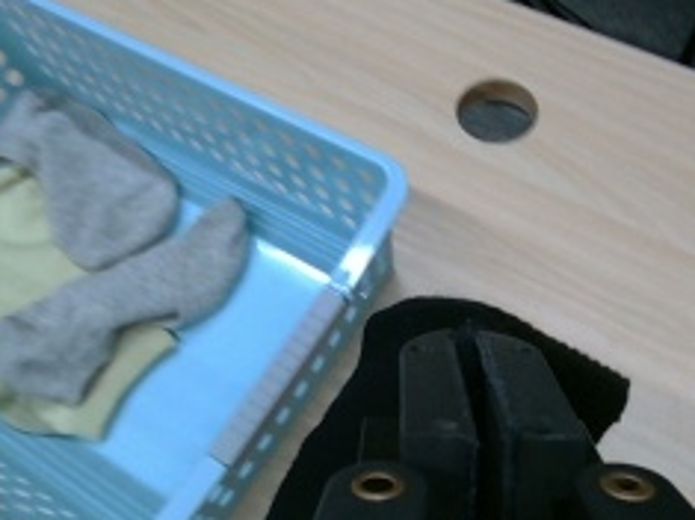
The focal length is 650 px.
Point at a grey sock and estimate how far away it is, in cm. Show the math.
Position in the image: (107, 187)
Edge pixels: (48, 209), (121, 136)
Apparent span = √((121 − 48)² + (209 − 136)²) = 103 px
True span ≈ 6.2 cm
Depth = focal length × true span ÷ apparent span = 650 × 6.2 ÷ 103 = 39.1 cm
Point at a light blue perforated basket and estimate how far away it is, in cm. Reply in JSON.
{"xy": [99, 512], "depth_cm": 31.1}
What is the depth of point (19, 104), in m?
0.383
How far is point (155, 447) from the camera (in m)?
0.323
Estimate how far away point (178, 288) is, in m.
0.339
